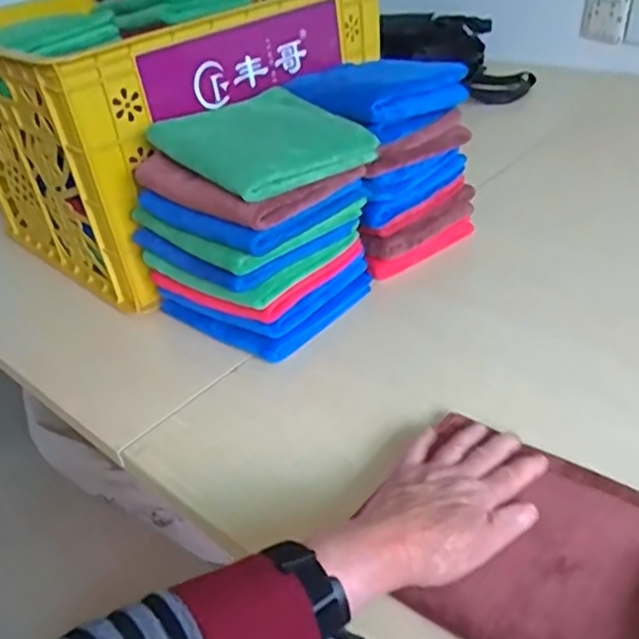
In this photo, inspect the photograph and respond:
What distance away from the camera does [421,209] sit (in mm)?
762

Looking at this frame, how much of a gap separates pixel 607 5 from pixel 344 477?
4.213 ft

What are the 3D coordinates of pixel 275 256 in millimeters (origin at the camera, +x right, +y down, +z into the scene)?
(-41, -59, 585)

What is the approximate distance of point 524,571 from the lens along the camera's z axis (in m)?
0.415

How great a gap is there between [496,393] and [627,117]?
0.911 metres

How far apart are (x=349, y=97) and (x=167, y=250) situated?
0.246 metres

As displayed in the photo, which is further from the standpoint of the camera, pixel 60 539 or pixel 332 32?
pixel 60 539

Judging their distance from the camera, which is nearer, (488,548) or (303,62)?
(488,548)

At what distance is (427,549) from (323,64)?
2.093 feet

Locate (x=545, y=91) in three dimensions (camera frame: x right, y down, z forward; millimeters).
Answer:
(480, -484, 1344)

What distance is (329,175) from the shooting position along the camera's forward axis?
0.586 meters

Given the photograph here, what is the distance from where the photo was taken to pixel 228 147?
0.583 m

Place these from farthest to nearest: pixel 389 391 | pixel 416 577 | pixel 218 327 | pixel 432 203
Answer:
pixel 432 203, pixel 218 327, pixel 389 391, pixel 416 577

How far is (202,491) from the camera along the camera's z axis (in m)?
0.553

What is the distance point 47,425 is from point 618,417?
137.9 centimetres

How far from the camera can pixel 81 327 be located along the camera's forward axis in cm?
84.3

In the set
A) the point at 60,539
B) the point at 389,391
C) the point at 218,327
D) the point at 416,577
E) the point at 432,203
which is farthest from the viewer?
the point at 60,539

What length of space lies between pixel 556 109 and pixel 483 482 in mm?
1089

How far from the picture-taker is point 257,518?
527 millimetres

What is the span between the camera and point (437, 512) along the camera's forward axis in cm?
42.3

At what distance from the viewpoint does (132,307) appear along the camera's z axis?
0.772 metres

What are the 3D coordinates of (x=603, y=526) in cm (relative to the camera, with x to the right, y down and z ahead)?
(19.5, 14.2, 43.5)
